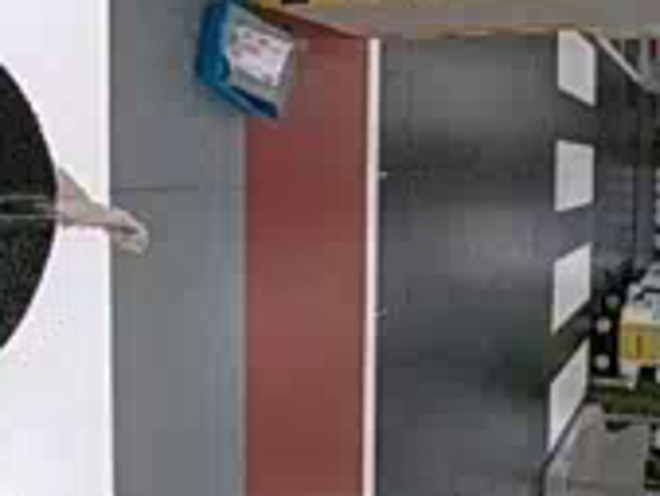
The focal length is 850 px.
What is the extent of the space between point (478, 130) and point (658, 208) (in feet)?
35.94

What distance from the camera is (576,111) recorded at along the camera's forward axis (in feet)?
23.66

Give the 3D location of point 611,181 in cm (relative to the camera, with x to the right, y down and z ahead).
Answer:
(308.7, -73.3, 922.0)

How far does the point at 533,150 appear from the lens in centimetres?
565.0

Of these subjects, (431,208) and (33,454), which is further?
(431,208)

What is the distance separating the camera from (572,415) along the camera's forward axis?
757.9 centimetres

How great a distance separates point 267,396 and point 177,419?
439 mm

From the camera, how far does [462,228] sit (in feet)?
13.85

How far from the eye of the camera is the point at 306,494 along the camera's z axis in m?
2.69

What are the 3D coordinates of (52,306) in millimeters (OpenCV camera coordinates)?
(-161, 34, 496)

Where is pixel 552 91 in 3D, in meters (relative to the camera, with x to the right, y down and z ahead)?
(1.659, -1.167, 6.236)

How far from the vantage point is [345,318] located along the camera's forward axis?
2.90 meters

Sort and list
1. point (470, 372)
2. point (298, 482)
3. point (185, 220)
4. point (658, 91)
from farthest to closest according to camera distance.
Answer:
point (658, 91), point (470, 372), point (298, 482), point (185, 220)

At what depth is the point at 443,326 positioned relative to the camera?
156.22 inches

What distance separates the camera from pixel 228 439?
224.0 centimetres

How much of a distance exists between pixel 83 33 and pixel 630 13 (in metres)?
2.08

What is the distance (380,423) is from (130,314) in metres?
1.65

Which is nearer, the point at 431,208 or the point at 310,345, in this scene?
the point at 310,345

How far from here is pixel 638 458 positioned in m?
9.32

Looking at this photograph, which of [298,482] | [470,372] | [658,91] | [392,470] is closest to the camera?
[298,482]

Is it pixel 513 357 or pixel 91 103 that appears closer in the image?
pixel 91 103

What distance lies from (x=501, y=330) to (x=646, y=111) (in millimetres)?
8413

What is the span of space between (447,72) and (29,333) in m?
3.53
